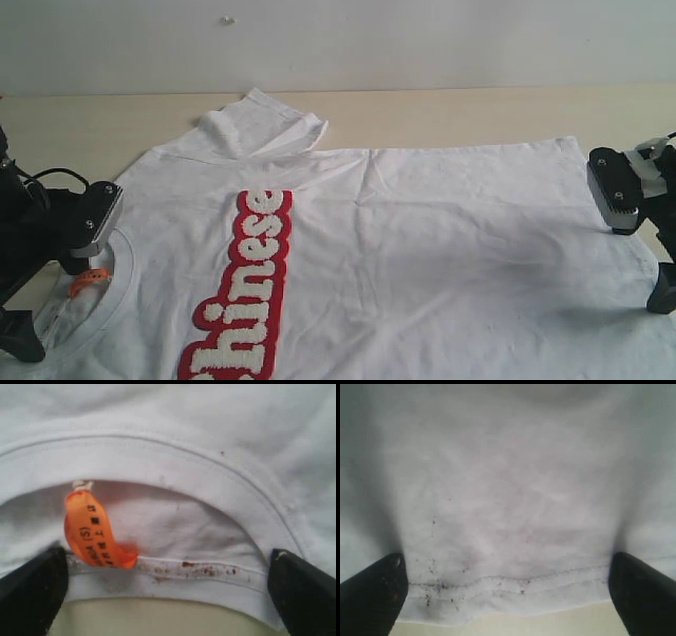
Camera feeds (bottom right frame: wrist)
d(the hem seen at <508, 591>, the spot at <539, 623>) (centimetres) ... 2.5
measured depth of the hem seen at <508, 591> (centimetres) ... 12.7
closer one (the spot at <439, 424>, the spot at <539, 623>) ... spot at <439, 424>
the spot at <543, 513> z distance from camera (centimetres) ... 11.7
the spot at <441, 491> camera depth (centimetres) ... 11.3
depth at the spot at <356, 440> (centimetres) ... 10.6
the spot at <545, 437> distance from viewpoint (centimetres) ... 10.8
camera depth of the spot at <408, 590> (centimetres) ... 12.5
